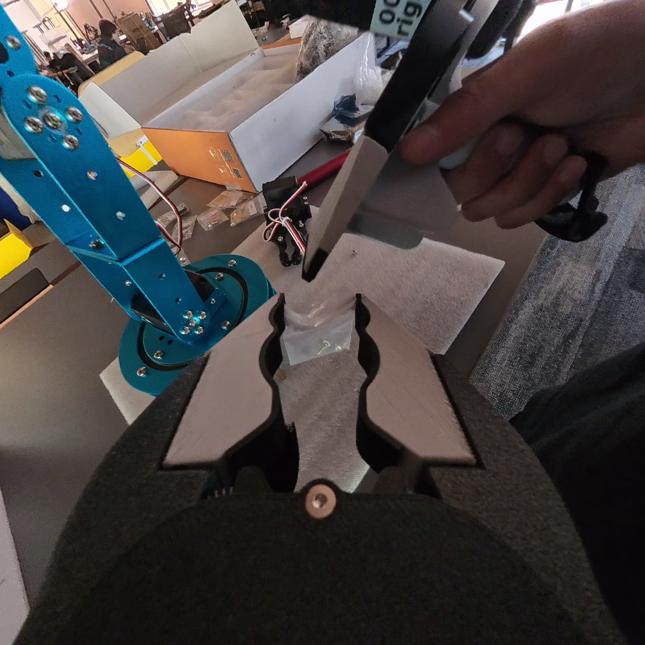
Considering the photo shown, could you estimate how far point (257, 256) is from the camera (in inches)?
13.21

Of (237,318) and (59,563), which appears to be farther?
(237,318)

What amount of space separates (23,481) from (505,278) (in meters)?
0.470

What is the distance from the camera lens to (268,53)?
0.594m

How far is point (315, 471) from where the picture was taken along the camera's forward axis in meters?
0.189

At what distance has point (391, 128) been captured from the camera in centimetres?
11.5

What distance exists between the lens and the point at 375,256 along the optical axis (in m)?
0.281

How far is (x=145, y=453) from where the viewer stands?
6.4cm

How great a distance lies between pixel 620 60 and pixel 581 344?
4.768 feet

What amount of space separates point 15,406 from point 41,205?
1.027 ft

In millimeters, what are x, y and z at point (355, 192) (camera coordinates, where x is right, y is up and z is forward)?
(15, 59, 124)

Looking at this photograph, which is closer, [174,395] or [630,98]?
[174,395]

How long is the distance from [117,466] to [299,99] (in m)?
0.498

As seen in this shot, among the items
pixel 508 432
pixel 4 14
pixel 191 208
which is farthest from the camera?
pixel 191 208

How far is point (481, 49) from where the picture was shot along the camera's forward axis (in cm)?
16.1

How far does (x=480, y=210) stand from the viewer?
16.2cm

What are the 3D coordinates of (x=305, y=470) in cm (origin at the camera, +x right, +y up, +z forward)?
(-1.2, -10.2, 19.1)

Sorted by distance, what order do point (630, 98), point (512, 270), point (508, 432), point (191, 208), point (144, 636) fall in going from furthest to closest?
point (191, 208) → point (512, 270) → point (630, 98) → point (508, 432) → point (144, 636)

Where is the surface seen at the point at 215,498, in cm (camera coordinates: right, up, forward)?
(-2.0, -3.3, 5.2)

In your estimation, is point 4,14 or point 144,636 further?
point 4,14

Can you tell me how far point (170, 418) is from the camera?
0.072 m

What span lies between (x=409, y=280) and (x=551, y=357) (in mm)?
1292

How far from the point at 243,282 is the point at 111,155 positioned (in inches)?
4.05
